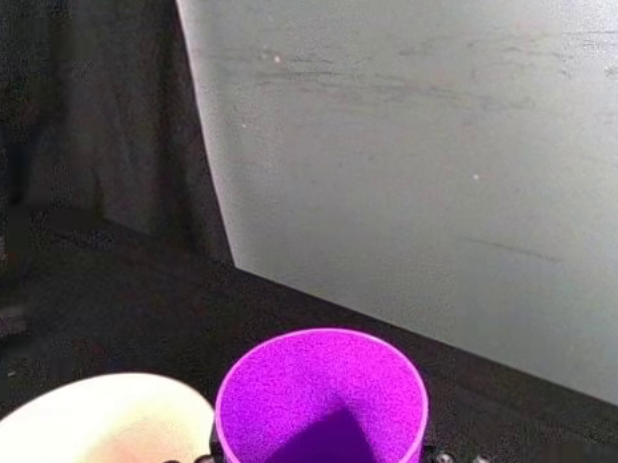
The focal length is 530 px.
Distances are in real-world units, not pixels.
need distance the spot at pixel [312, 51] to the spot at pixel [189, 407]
Around 60.2 centimeters, point to point.
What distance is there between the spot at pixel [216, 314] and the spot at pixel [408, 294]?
The distance is about 41.1 centimeters.
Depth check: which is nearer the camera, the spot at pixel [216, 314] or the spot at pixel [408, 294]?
It looks like the spot at pixel [216, 314] is nearer.
